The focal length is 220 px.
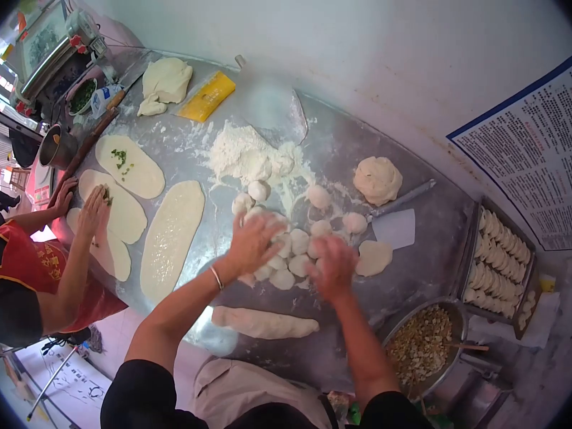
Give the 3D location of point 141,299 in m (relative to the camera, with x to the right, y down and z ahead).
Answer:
(-0.393, 0.234, 0.478)

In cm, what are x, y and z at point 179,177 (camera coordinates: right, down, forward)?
(-27.6, -9.4, 52.3)

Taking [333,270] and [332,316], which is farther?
[332,316]

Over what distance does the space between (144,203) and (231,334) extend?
0.417 metres

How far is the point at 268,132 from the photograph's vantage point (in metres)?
0.546

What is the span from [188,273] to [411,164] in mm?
709

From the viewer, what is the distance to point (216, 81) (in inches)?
21.02

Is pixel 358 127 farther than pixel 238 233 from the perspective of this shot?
Yes

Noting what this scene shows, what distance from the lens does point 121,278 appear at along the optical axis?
1.556 ft

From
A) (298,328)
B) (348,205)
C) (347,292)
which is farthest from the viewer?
(348,205)

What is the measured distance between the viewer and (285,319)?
0.491m

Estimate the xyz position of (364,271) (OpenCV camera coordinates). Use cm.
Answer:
(20.6, 15.0, 54.1)

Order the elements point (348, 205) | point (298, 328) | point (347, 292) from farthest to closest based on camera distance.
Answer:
point (348, 205)
point (298, 328)
point (347, 292)

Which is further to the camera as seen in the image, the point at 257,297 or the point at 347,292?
the point at 257,297

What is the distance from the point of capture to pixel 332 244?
0.484 metres

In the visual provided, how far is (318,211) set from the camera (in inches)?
21.87

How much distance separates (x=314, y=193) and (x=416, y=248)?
35.8cm

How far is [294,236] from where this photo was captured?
0.520 meters

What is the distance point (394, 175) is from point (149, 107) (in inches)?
27.90

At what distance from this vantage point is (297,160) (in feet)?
1.827

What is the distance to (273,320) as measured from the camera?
1.588ft

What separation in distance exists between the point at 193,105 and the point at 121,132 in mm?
252

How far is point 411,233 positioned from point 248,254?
468mm
